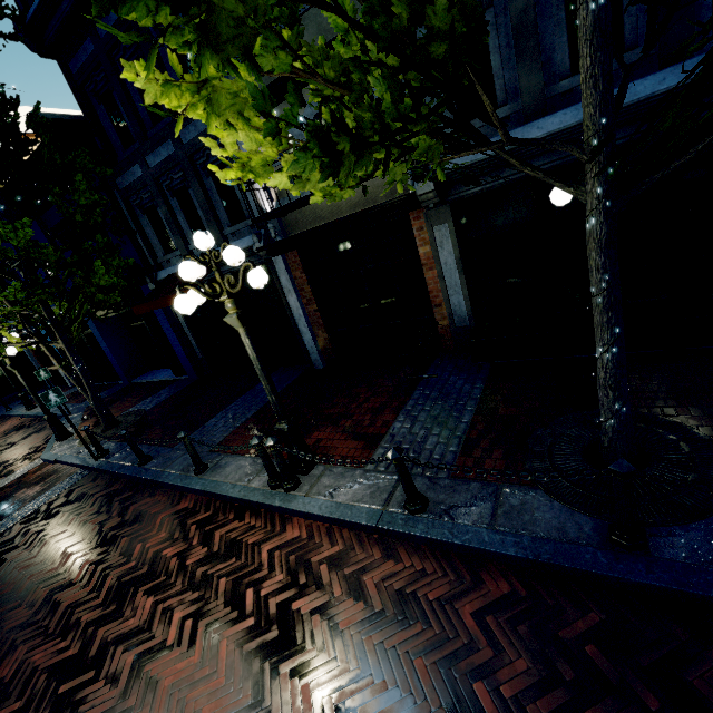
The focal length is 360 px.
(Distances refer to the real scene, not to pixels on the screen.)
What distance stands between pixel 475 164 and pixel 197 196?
709 cm

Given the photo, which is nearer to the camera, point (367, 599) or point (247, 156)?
point (247, 156)

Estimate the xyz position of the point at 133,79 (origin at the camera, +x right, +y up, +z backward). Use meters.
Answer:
(-1.55, 1.92, -2.48)

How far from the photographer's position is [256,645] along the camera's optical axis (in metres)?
3.45

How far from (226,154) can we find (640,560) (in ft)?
16.0

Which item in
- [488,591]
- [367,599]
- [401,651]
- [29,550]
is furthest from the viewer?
[29,550]

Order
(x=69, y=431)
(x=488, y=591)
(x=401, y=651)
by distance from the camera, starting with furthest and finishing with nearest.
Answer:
(x=69, y=431) > (x=488, y=591) > (x=401, y=651)

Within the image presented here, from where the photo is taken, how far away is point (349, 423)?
6484 mm

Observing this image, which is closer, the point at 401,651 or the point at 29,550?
the point at 401,651

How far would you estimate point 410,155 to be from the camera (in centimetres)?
394

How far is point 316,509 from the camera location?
4668mm

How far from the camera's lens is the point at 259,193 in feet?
27.8

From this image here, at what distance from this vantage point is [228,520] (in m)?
5.27

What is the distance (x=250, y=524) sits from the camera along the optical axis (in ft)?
16.6

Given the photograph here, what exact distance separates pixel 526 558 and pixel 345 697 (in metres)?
1.90

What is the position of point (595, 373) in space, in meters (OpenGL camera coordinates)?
(3.72, -0.27, -5.54)

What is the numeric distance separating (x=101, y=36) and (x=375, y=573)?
13.2m

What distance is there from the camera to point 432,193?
6180 millimetres

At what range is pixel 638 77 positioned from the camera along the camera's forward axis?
482cm

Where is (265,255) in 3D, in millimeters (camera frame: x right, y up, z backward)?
(-2244, 2492, -8812)

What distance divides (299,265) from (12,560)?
303 inches

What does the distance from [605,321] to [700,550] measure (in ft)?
6.55

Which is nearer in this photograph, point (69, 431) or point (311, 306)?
point (311, 306)
